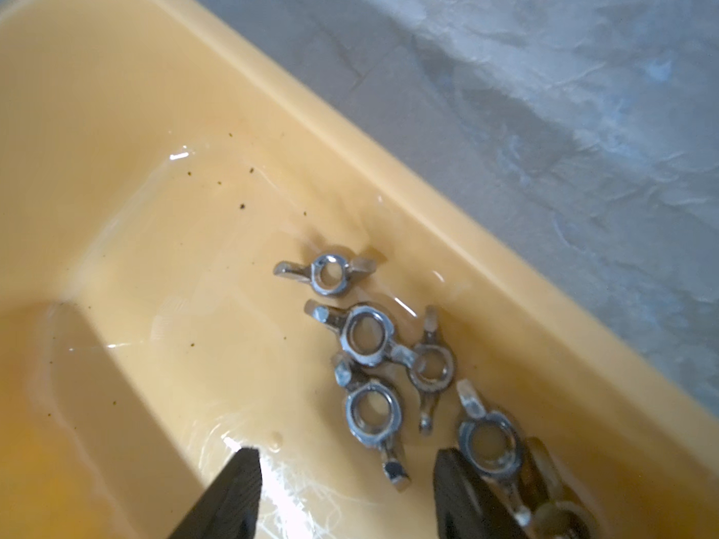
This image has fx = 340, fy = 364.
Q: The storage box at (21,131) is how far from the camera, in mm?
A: 105 mm
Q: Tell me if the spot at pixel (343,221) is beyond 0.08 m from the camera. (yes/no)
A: yes
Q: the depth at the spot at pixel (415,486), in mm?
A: 117 mm
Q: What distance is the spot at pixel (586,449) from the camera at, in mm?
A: 103 mm
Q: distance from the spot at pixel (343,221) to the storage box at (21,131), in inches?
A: 4.2 in
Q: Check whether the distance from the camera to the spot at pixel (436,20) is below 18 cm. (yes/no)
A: yes
